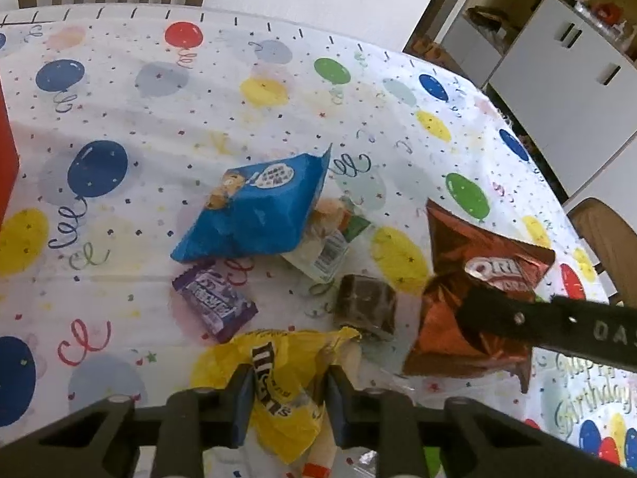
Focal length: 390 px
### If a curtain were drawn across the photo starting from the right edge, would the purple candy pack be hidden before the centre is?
no

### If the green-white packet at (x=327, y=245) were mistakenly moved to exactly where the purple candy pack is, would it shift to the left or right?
left

